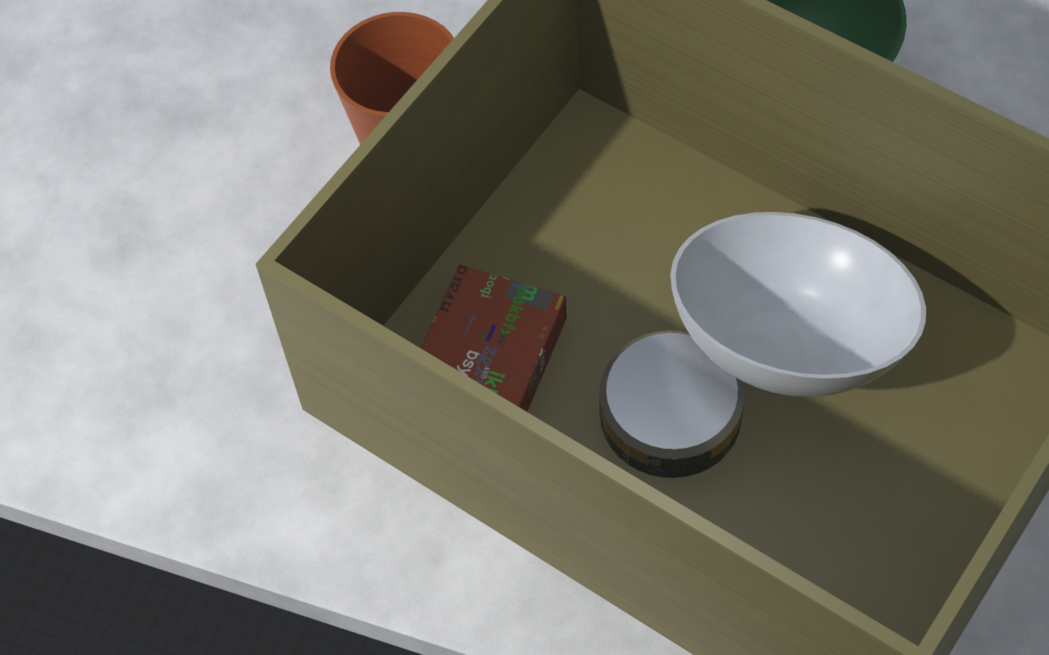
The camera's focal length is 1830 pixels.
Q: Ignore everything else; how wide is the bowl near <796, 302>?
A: around 14.7 centimetres
